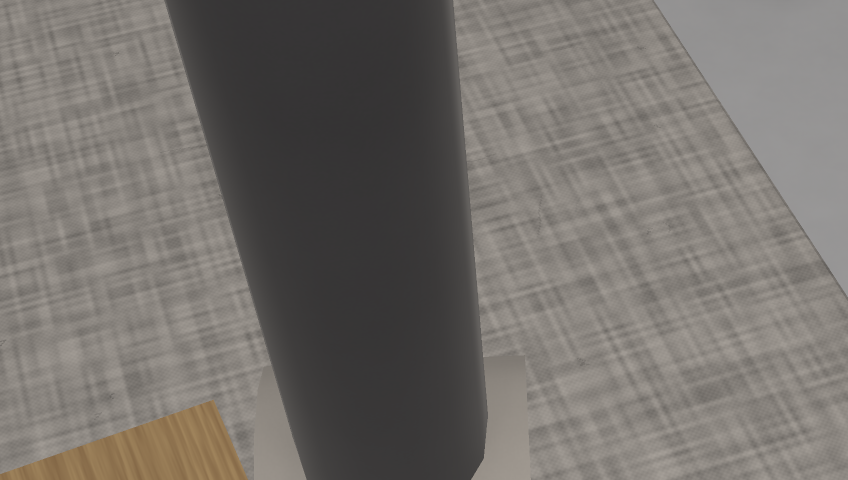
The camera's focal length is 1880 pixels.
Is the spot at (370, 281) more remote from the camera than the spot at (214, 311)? no
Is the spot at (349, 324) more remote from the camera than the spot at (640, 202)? no
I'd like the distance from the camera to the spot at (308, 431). 451 millimeters
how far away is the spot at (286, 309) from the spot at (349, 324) 14 millimeters
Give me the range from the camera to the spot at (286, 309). 394 millimeters
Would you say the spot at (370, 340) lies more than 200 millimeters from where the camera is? yes
